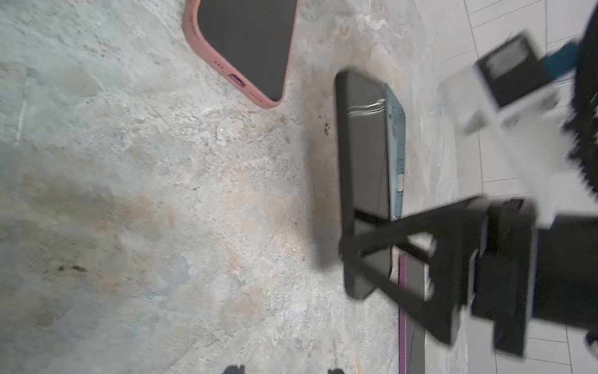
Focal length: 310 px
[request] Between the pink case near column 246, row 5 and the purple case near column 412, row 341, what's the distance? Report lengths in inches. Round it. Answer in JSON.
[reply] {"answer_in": 14}
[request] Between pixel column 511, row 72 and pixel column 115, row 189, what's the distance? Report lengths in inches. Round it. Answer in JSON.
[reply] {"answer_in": 8}
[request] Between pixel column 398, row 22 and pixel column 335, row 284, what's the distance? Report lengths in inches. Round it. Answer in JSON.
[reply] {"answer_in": 16}
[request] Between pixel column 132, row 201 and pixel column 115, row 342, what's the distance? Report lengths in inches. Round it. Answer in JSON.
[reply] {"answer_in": 2}
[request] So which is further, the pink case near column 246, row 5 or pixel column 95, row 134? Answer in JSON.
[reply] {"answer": "pink case near column 246, row 5"}
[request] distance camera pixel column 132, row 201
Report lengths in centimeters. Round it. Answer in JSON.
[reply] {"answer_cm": 13}
